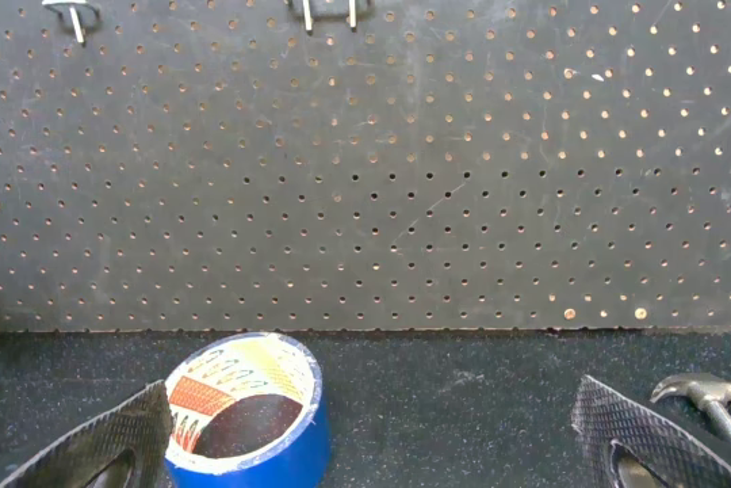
For alignment with the blue tape roll located at (289, 462), is a rightward move of the end effector required? (Y/N) N
how far is the hammer located at (710, 392) in front of gripper along the direction its pointing About 12.0 cm
Does reaching the hammer located at (710, 392) mean moving the hand left or right? Right
